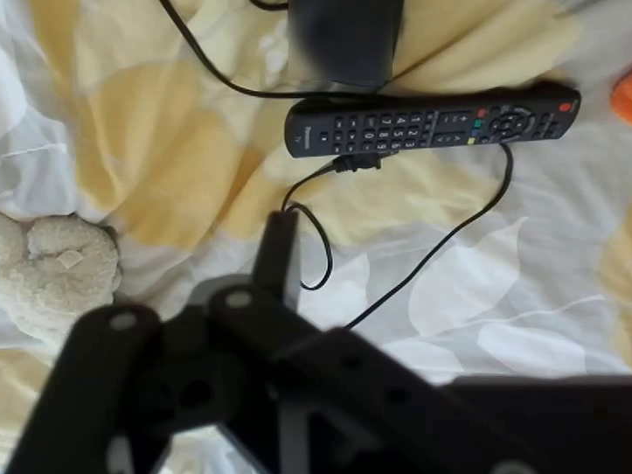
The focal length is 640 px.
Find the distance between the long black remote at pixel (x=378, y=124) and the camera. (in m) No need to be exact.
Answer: 0.45 metres
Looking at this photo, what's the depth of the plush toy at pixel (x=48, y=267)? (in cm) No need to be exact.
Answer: 53 centimetres
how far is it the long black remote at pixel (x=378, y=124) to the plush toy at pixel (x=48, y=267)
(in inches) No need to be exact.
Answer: 12 inches
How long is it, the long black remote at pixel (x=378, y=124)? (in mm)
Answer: 212 millimetres
